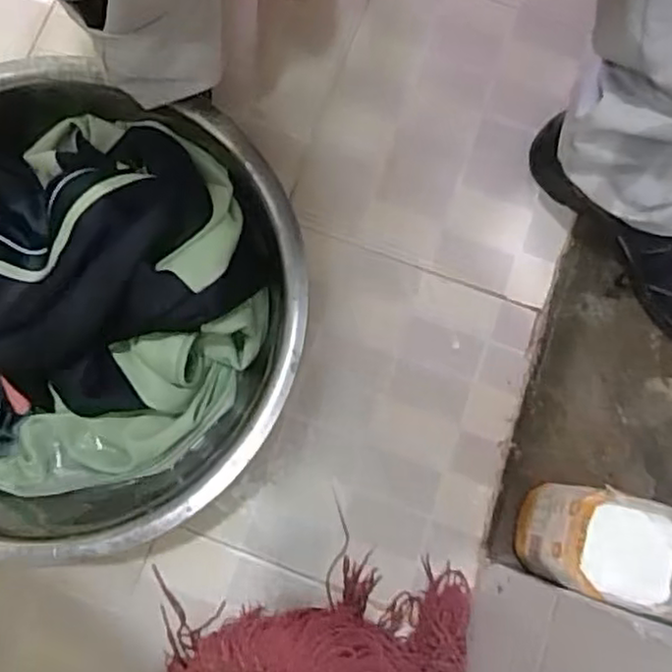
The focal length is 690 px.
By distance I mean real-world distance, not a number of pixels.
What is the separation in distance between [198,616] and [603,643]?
0.331 metres

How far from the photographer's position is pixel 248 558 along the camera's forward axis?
0.604 meters

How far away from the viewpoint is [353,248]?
0.668 meters

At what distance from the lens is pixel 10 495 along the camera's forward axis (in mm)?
548

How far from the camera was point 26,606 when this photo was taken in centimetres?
58.3

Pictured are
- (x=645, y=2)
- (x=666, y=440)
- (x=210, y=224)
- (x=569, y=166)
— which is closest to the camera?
(x=645, y=2)

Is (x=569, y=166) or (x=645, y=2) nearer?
(x=645, y=2)

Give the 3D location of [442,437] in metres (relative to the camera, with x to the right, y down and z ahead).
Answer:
(0.095, 0.093, 0.644)

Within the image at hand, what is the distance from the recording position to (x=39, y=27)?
2.211 feet

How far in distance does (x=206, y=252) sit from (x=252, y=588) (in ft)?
0.981

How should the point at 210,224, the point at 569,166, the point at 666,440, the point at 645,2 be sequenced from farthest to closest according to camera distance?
the point at 666,440 → the point at 569,166 → the point at 210,224 → the point at 645,2

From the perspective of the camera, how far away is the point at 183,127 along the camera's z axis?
1.812ft

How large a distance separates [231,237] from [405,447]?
26.0cm

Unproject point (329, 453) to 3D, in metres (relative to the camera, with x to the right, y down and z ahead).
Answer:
(-0.008, 0.107, 0.637)

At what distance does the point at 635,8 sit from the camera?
447 millimetres

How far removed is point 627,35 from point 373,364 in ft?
1.094

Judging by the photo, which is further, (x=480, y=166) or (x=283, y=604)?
(x=480, y=166)

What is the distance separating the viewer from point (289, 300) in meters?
0.526

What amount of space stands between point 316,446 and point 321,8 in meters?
0.444

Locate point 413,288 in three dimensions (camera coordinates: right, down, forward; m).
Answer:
(0.071, -0.046, 0.667)

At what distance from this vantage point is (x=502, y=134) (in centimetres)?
69.1

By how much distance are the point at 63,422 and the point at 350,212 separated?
12.96 inches

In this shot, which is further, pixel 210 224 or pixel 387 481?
pixel 387 481
